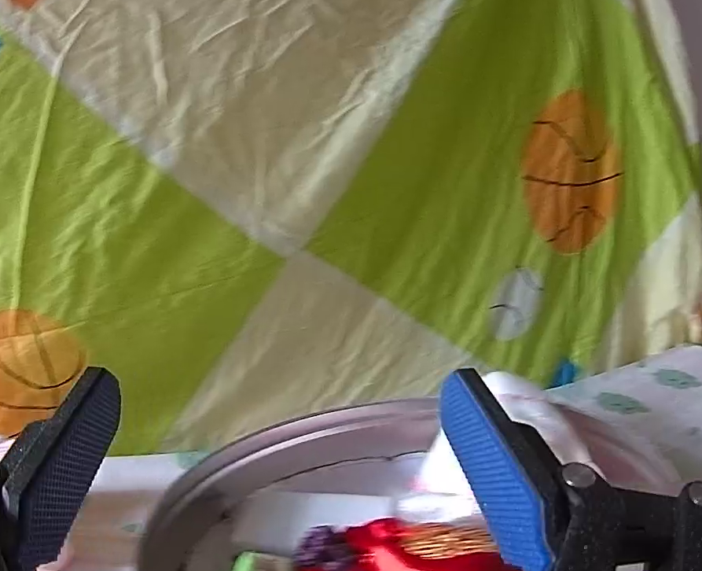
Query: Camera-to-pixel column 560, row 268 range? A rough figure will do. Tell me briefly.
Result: 46 cm or so.
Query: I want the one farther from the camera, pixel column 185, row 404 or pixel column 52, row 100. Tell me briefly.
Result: That's pixel column 185, row 404.
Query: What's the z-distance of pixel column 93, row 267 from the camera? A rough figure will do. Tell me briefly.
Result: I'd estimate 34 cm.
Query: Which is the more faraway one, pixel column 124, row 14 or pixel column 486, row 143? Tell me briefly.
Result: Pixel column 486, row 143, by depth.
